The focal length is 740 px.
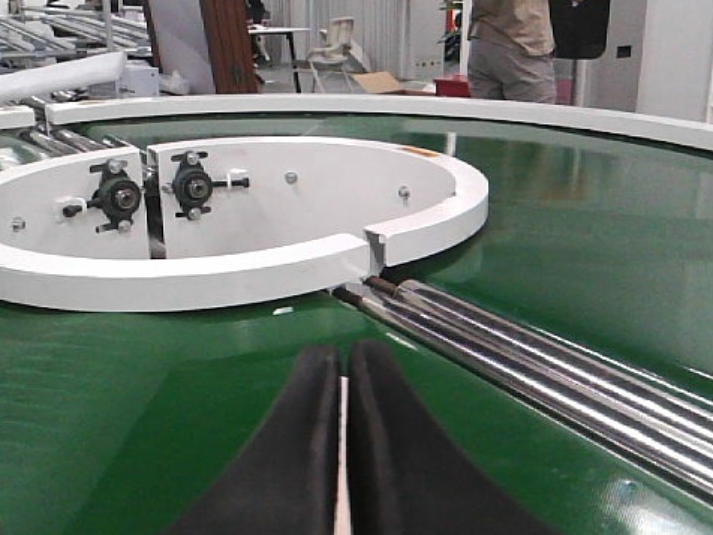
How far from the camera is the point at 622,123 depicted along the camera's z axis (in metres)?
1.393

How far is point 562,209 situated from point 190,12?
150.8cm

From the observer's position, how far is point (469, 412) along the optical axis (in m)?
0.493

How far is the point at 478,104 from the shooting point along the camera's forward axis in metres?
1.617

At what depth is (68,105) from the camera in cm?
154.5

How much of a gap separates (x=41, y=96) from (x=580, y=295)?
166.2 cm

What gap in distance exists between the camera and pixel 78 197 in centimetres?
101.7

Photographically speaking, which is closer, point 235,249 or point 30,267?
point 30,267

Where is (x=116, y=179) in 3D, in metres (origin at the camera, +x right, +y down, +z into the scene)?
(-0.345, -0.127, 1.049)

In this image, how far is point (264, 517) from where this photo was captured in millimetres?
72

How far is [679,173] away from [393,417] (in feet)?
3.723

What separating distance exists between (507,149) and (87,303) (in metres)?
0.860

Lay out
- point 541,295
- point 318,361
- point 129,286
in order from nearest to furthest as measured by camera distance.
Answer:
point 318,361, point 129,286, point 541,295

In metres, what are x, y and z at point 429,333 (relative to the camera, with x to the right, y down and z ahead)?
(0.058, 0.053, 0.603)

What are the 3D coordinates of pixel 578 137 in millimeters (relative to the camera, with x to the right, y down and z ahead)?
(415, -245, 1383)

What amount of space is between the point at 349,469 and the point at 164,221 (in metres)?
1.063

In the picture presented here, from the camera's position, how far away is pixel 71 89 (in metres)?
1.915

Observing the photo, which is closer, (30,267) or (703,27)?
(30,267)

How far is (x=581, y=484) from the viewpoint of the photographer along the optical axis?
0.424 m

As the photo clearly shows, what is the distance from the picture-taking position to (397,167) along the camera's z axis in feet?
3.546

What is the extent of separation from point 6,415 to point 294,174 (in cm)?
73.5

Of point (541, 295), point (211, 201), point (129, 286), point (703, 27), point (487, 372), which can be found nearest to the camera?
point (487, 372)

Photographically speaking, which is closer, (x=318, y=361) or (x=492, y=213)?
(x=318, y=361)
